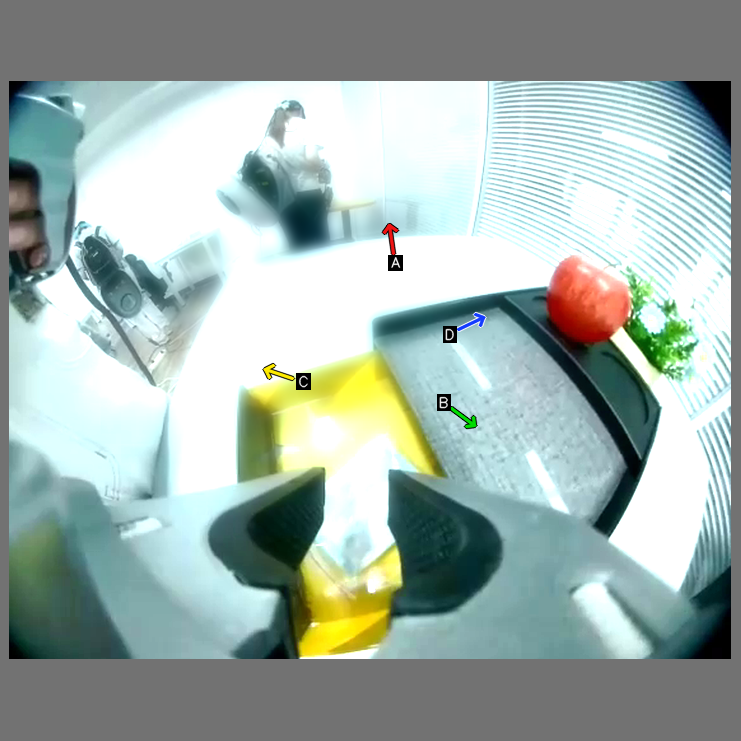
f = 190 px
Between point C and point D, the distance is 9.8 inches.
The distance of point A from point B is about 80.9 inches.
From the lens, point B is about 4.2 inches away.
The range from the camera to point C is 8.6 inches.
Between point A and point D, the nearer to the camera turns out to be point D.
